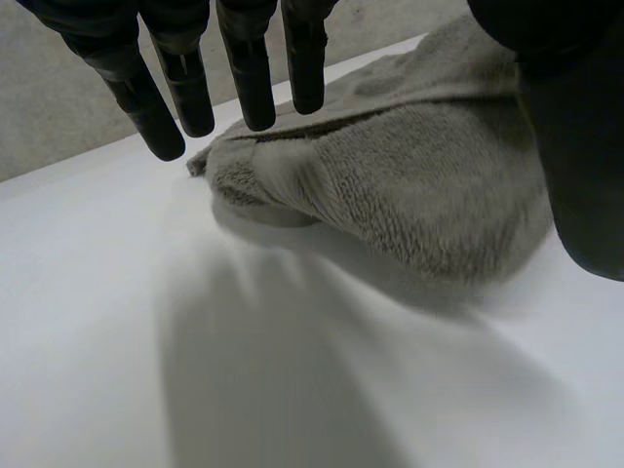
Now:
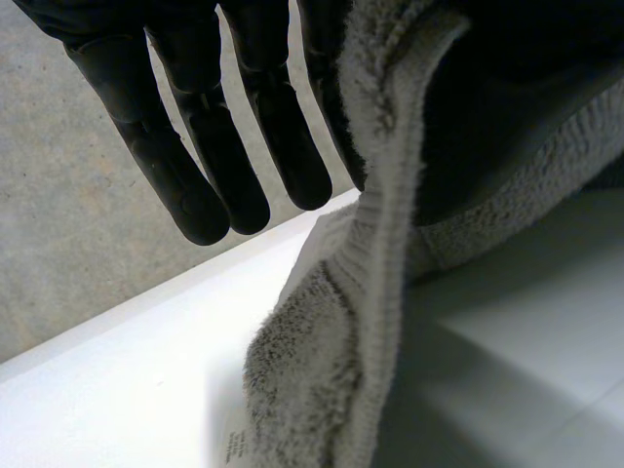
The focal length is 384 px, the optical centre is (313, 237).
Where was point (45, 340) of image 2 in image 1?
[13, 177]
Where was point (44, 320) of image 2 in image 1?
[11, 158]
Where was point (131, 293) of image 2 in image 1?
[92, 145]
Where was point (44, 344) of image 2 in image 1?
[14, 180]
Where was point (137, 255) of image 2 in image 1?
[98, 111]
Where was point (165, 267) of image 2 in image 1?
[124, 125]
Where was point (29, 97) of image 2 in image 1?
out of view
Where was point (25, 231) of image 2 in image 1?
out of view
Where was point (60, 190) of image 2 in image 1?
[19, 34]
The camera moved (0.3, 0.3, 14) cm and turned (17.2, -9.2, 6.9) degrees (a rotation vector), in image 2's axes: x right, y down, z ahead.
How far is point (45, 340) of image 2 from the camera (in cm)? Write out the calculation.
In image 1: (13, 177)
Lens distortion: small
Corrected for the turn = (13, 177) rotated by (-17.2, 9.2, -6.9) degrees = (101, 323)
Disparity in x = 101 - 45 = 56 px
Pixels from centre = 101 - 313 = -212 px
Depth = (focal length × move right - pixels from centre × move ahead) / disparity = (384 × 0.3 - (-212) × 14) / 56 = (115.2 - (-2968)) / 56 = 3083.2 / 56 = 55.1 cm
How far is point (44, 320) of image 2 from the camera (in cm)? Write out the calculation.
In image 1: (11, 158)
Lens distortion: small
Corrected for the turn = (11, 158) rotated by (-17.2, 9.2, -6.9) degrees = (101, 306)
Disparity in x = 101 - 44 = 57 px
Pixels from centre = 101 - 313 = -212 px
Depth = (focal length × move right - pixels from centre × move ahead) / disparity = (384 × 0.3 - (-212) × 14) / 57 = (115.2 - (-2968)) / 57 = 3083.2 / 57 = 54.1 cm
